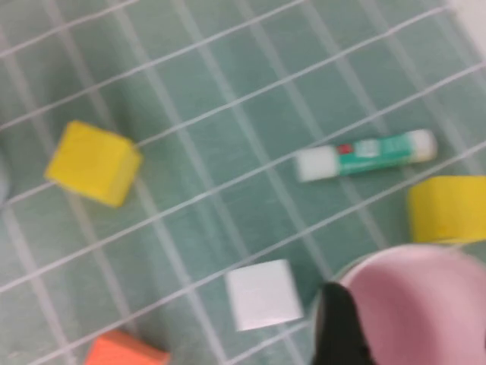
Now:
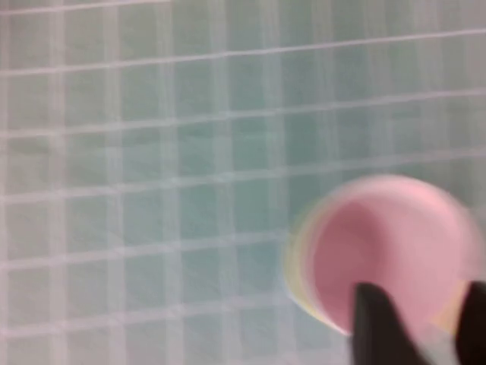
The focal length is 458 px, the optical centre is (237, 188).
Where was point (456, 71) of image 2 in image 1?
out of view
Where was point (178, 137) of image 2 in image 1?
out of view
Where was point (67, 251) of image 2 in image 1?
out of view
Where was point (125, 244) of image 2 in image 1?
out of view
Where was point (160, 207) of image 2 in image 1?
out of view
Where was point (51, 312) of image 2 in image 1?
out of view
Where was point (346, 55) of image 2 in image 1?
out of view
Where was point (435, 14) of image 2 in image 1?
out of view
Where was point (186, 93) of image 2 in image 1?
out of view
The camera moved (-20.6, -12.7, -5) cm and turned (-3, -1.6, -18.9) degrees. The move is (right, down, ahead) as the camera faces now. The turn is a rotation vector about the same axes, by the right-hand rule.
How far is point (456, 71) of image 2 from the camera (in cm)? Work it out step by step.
In image 1: out of view, so can't triangulate
Estimated depth: about 37.5 cm
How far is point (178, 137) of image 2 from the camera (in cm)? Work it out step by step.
In image 1: out of view, so can't triangulate
Estimated depth: about 35.5 cm
